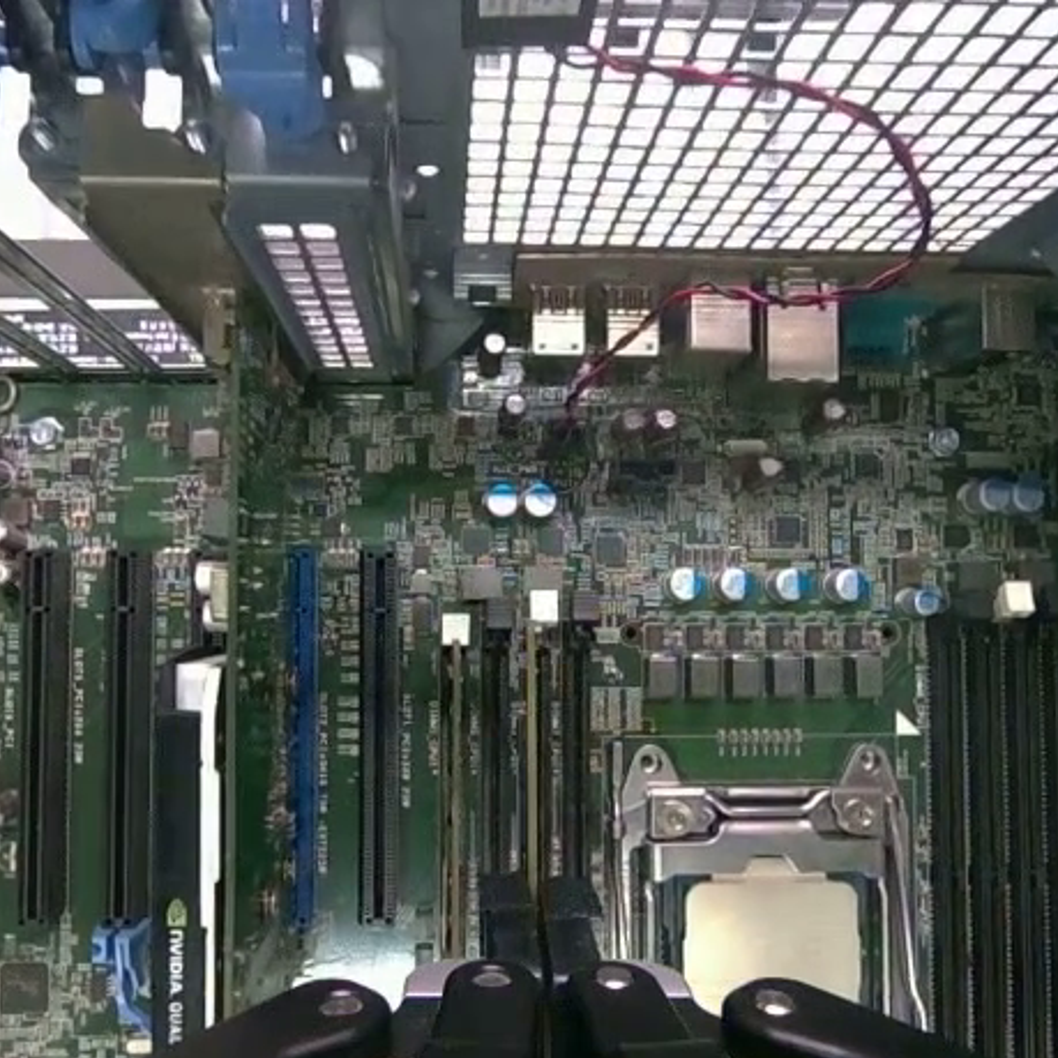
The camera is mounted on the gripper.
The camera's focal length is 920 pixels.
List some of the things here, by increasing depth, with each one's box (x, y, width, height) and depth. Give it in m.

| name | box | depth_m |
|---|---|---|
| blue plastic latch | [214, 0, 111, 141] | 0.110 |
| black PCIe slot | [16, 549, 55, 375] | 0.214 |
| blue PCIe slot | [286, 546, 32, 388] | 0.220 |
| black PCIe slot | [106, 551, 48, 371] | 0.221 |
| black PCIe slot | [360, 546, 41, 378] | 0.226 |
| blue silver capacitor | [823, 567, 48, 39] | 0.226 |
| blue silver capacitor | [765, 567, 42, 37] | 0.227 |
| blue silver capacitor | [715, 567, 39, 37] | 0.227 |
| blue silver capacitor | [894, 585, 53, 33] | 0.228 |
| blue silver capacitor | [957, 477, 55, 37] | 0.228 |

